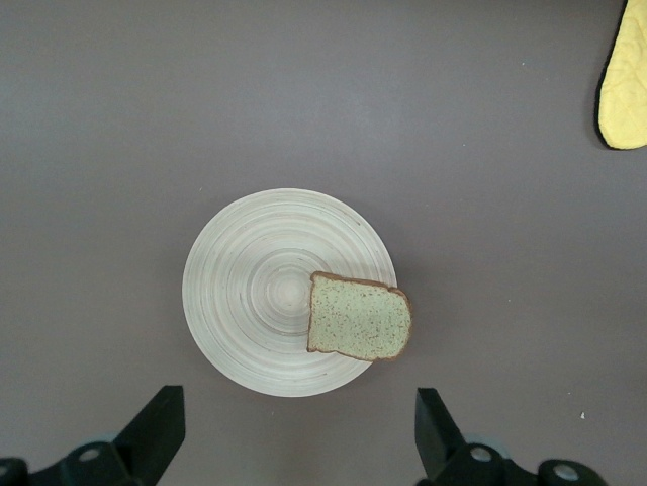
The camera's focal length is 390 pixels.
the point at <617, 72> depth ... 50 centimetres
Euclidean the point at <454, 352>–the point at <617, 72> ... 44 centimetres
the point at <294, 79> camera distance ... 53 centimetres
